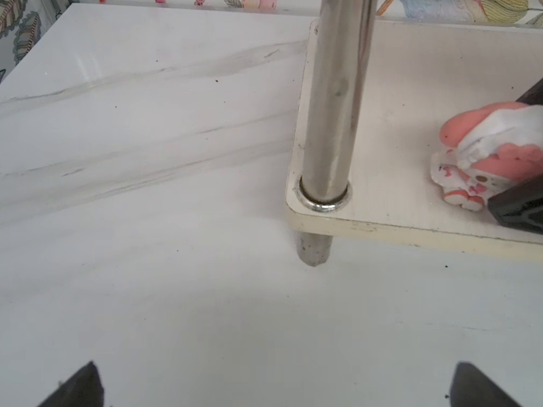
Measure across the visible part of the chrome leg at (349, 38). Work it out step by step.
True size ≈ 1.9 cm
Opposite edges: (317, 34), (370, 41)
Apparent size = √((370 - 317)² + (41 - 34)²) = 53 px
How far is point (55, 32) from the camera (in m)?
0.420
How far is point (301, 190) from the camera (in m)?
0.200
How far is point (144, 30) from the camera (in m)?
0.426
